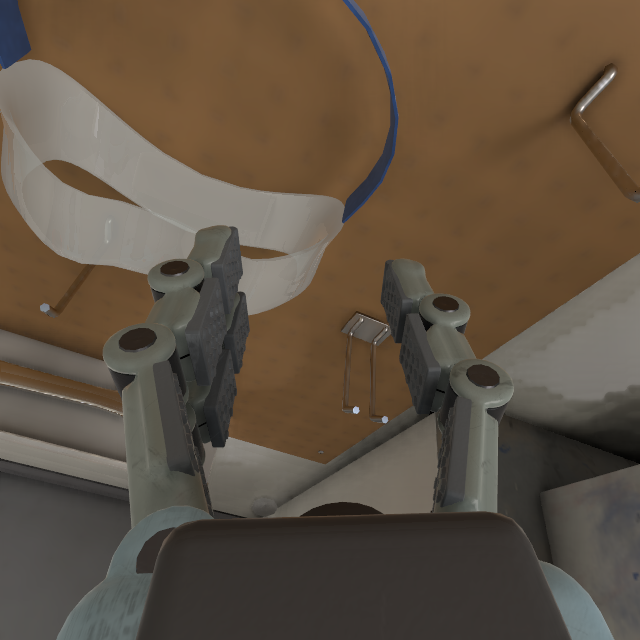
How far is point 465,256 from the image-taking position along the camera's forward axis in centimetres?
26.7

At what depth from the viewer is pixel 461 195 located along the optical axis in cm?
23.4

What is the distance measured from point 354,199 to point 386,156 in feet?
0.100

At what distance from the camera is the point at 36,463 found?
33.80 inches

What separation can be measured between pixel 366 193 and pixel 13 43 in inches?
6.17

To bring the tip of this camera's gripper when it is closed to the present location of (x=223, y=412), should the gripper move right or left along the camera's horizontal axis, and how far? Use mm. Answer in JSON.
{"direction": "left", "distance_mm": 25}

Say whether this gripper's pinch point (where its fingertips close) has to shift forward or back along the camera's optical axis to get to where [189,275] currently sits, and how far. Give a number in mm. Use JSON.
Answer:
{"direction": "back", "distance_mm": 35}

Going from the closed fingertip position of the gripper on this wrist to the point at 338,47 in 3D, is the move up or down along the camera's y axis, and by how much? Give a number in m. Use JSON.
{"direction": "up", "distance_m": 0.113}

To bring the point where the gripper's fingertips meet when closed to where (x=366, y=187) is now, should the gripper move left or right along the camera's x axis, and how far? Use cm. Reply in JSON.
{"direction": "right", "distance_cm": 2.4}

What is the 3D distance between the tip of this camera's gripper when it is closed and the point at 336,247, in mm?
136

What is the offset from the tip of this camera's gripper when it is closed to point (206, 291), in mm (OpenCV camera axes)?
(-27, 2, -39)

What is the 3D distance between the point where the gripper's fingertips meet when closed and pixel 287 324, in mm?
203

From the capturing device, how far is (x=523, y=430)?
1.503ft

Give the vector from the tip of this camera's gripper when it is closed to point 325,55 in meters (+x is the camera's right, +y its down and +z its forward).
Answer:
(0.004, -0.111, 0.042)

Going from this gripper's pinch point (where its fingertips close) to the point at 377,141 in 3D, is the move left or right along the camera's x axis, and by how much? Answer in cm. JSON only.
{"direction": "right", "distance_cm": 3.2}

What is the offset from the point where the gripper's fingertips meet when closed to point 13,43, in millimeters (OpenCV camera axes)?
(-122, -102, 21)

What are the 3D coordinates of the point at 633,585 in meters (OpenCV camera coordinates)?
(0.238, 0.202, 0.313)

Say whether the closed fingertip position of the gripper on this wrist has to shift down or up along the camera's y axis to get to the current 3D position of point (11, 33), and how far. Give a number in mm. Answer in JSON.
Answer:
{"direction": "up", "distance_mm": 105}

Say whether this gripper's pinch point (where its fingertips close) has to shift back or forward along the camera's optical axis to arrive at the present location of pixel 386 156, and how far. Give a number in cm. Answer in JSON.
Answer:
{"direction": "forward", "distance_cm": 3.2}
